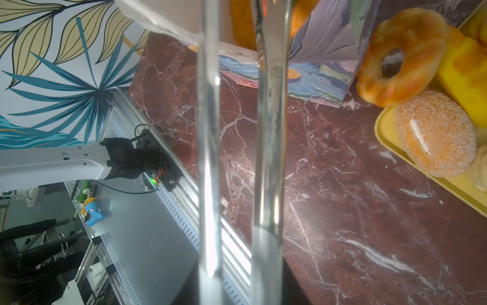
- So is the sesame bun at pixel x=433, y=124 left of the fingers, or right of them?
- right
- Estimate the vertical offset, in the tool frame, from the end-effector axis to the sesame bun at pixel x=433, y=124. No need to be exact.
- up 23 mm
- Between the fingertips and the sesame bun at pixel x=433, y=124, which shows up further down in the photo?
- the fingertips
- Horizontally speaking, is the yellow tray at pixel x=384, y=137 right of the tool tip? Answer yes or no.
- yes
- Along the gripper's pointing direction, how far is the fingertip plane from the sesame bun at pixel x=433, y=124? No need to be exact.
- 134 mm
